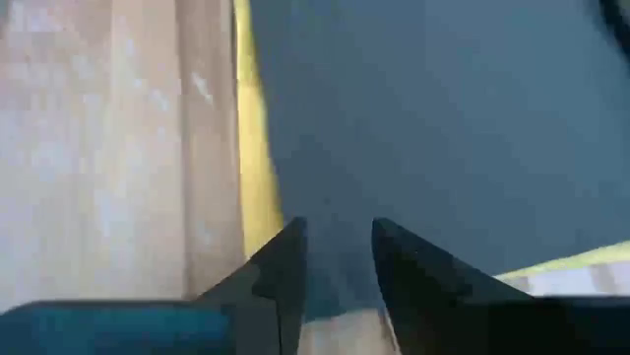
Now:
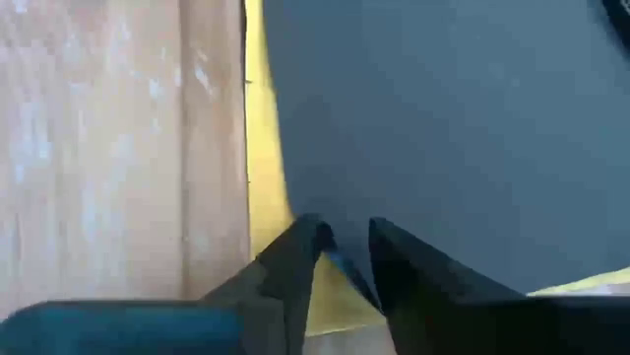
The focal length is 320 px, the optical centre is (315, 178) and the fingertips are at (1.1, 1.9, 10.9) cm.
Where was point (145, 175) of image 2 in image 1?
[151, 181]
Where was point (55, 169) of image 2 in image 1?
[72, 176]
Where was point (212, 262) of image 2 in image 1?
[214, 262]
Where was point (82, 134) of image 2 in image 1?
[94, 144]
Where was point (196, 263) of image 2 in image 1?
[198, 263]
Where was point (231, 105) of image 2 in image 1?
[226, 113]
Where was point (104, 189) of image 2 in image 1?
[116, 195]
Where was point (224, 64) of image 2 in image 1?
[220, 72]
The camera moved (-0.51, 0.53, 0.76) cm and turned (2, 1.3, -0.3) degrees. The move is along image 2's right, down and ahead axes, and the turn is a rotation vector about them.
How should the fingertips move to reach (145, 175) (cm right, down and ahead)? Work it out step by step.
Same point in image 1: (151, 181)
Lens distortion: small, but the parallax is too slight for a reliable depth
Estimated depth ≈ 9.8 cm
Right of the camera = (x - centre x) · depth / focal length = (145 - 315) · 9.8 / 320 = -5.2 cm
Down from the camera = (y - centre y) · depth / focal length = (175 - 178) · 9.8 / 320 = -0.1 cm
Offset = (right, down, depth) - fingertips = (-5.2, -0.1, 9.8) - (1.1, 1.9, 10.9) = (-6.3, -2.0, -1.1) cm
Between the fingers? no
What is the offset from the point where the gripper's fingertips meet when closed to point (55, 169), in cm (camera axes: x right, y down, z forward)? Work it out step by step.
Same point in image 1: (72, 176)
Lens distortion: small
Without the rotation = (72, 176) rotated by (-2, -1.3, 0.3) degrees = (60, 186)
Shift in y = 186 - 169 = 17 px
Pixels from centre = 186 - 178 = 8 px
Depth = (focal length · move down - pixels from centre · move ahead) / shift = (320 · 0.53 - 8 · 0.76) / 17 = (169.6 - 6.08) / 17 = 163.52 / 17 = 9.6 cm
Right of the camera ≈ -8.0 cm
Down from the camera ≈ -0.3 cm
Offset = (right, down, depth) - fingertips = (-8.0, -0.3, 9.6) - (1.1, 1.9, 10.9) = (-9.1, -2.2, -1.3) cm
Between the fingers? no
